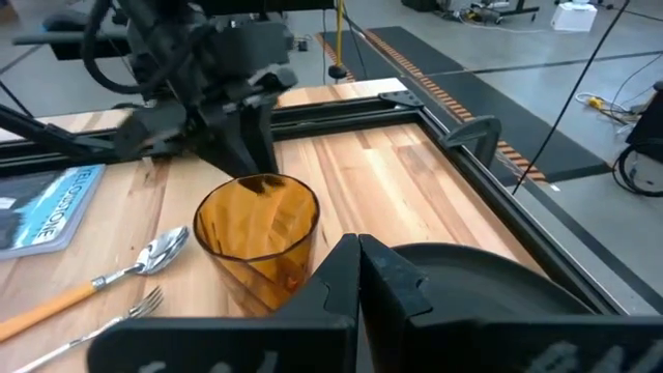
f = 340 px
Okay, the spot at pixel [228, 117] versus the spot at pixel [428, 24]: which one's closer to the camera? Tell me briefly. -> I'd say the spot at pixel [228, 117].
Is the spot at pixel [550, 312] less than 20 centimetres away from where the picture was taken? -> No.
Find the difference in distance from the camera, the plate at [487, 274] versus the spot at pixel [351, 253]. I need it in cm. Tell me briefly. -> My estimate is 21.9 centimetres.
